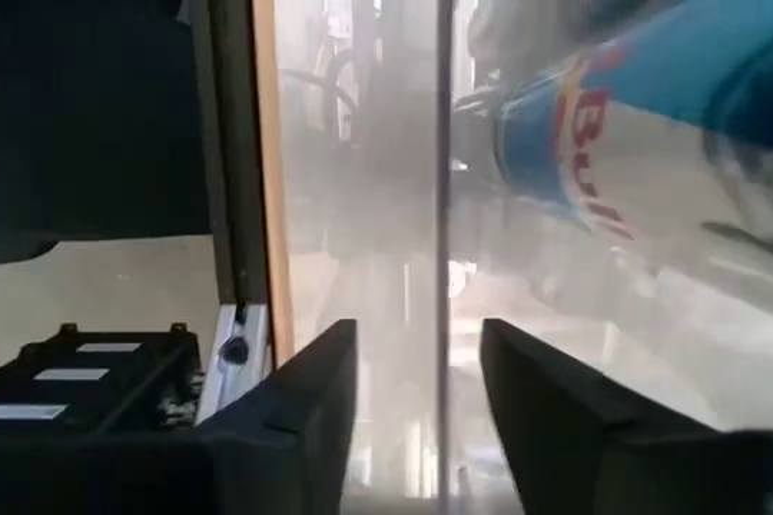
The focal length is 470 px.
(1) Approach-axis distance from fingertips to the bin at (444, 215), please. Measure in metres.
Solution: The bin at (444, 215) is 0.098 m ahead.
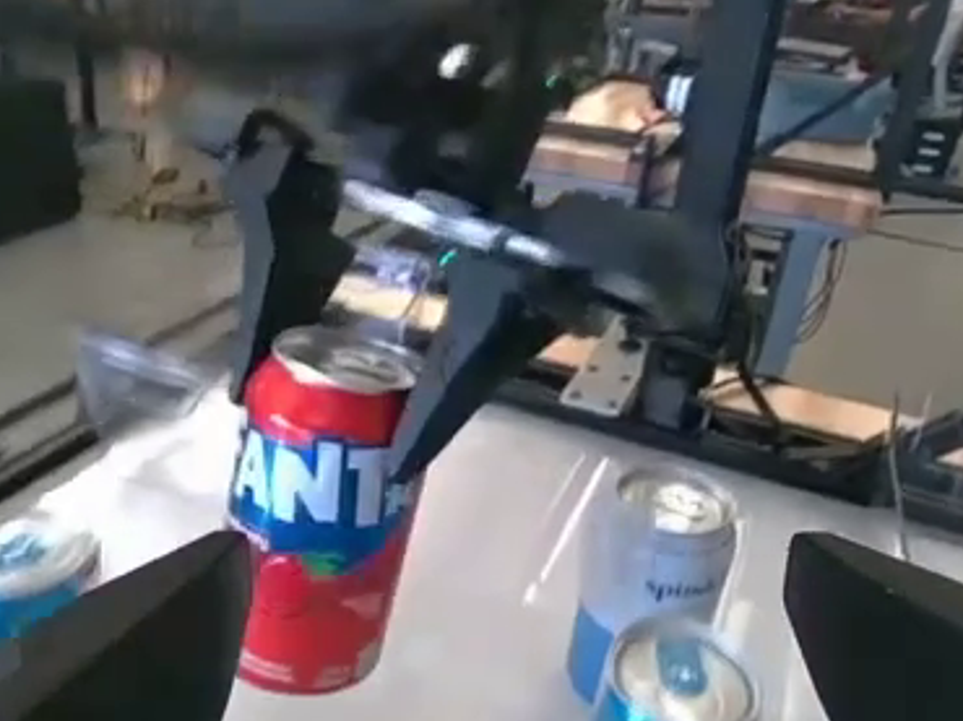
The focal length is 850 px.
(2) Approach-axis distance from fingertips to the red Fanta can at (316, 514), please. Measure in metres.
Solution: The red Fanta can at (316, 514) is 0.134 m ahead.
